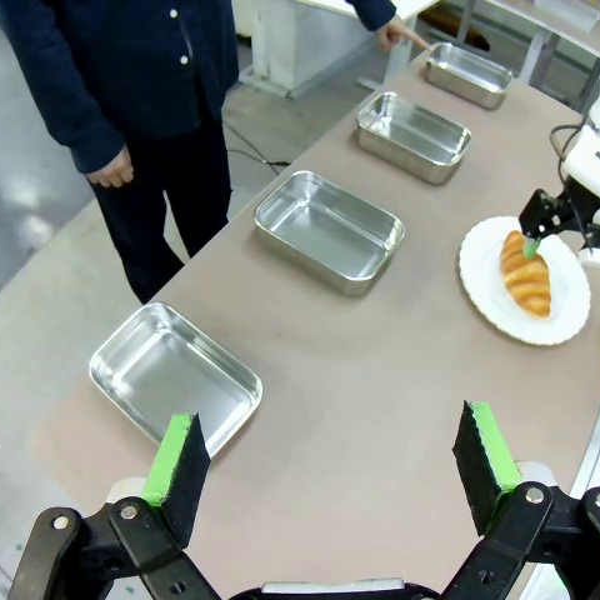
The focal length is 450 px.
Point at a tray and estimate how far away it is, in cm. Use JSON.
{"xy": [159, 368], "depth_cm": 52.9}
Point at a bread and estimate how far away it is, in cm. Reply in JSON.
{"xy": [525, 275], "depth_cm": 57.9}
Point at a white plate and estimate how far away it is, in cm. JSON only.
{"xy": [479, 261], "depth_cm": 62.0}
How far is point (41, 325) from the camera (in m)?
1.580
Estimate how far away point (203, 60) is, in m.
0.715
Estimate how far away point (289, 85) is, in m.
2.179
